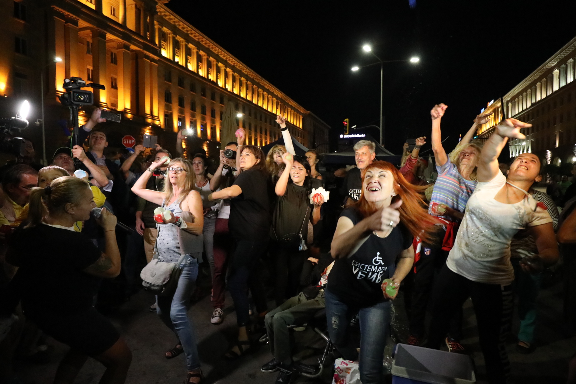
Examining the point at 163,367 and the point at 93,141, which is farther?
the point at 93,141

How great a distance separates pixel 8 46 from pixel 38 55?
2.50m

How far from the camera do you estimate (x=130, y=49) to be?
4227 centimetres

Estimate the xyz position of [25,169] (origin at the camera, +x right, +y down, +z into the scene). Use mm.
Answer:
(-2711, -231, 3782)

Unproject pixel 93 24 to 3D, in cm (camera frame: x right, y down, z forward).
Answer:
(-1902, -1633, 3582)

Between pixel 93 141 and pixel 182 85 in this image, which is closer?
pixel 93 141

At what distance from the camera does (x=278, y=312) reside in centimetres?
336

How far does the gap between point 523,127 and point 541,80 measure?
264 ft

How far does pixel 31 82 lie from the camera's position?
30.7m

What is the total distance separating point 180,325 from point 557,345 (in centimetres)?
410

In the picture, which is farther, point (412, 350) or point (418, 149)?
point (418, 149)

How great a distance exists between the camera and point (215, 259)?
191 inches

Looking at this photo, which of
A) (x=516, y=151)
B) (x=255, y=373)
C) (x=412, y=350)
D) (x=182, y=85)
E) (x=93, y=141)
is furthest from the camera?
(x=516, y=151)

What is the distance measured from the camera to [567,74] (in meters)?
56.0

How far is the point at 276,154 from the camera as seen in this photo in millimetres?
4607

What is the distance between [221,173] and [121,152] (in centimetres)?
396

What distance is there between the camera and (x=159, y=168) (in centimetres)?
467

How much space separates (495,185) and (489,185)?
0.14ft

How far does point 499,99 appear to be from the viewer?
120 inches

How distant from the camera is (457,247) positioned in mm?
2835

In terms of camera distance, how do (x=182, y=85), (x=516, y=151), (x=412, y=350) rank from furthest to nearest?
(x=516, y=151) → (x=182, y=85) → (x=412, y=350)

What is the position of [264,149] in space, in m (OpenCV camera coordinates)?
(-2.08, -3.88, 32.82)

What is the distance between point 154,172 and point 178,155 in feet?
2.99
